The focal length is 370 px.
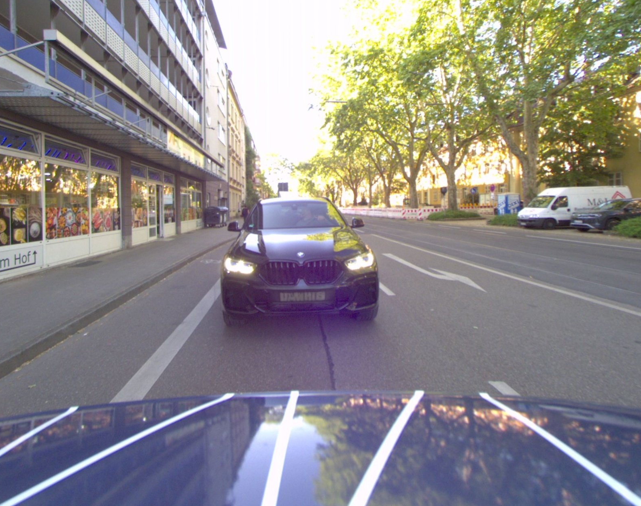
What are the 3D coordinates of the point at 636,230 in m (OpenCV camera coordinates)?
(12.82, -1.02, 16.05)

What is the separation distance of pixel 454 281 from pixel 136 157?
33.2 ft

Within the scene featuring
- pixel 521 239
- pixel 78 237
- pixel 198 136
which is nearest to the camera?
pixel 78 237

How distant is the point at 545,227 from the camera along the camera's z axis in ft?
69.0

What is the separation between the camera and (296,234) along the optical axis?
651 centimetres

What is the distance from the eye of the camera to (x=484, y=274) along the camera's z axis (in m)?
8.76

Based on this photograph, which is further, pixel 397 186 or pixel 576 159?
pixel 397 186

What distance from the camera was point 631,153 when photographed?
30312 mm

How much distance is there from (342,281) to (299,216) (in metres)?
2.32

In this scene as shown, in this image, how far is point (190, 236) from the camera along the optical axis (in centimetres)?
1784

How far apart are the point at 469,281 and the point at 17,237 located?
9.07 meters

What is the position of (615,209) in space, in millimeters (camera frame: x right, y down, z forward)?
(14768, -2340, 19575)

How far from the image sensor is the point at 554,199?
69.2 feet

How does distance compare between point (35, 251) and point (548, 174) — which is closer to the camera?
point (35, 251)

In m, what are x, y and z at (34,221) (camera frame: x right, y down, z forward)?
(-5.98, -0.66, 7.24)

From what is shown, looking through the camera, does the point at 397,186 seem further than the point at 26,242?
Yes

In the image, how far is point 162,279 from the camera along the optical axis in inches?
320

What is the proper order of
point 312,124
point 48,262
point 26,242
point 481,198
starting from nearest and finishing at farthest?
point 26,242 → point 48,262 → point 481,198 → point 312,124

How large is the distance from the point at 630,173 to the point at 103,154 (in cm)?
3730

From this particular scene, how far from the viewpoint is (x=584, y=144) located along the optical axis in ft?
100

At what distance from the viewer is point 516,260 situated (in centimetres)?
1049

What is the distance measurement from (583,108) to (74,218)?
35705mm

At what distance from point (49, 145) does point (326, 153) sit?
66.3m
